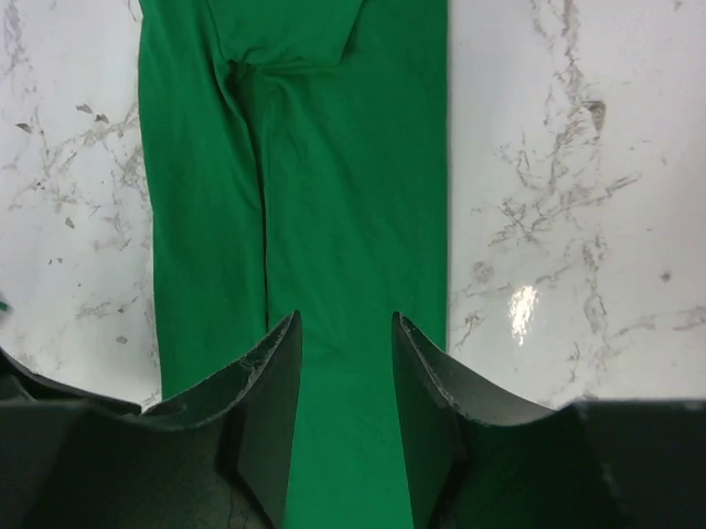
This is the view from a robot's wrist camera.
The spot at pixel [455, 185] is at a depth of 0.260 m.
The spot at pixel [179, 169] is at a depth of 0.302 m.
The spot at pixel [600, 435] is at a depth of 0.032 m.
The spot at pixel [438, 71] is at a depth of 0.249 m.
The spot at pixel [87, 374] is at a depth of 0.362 m.
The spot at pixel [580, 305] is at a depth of 0.248 m.
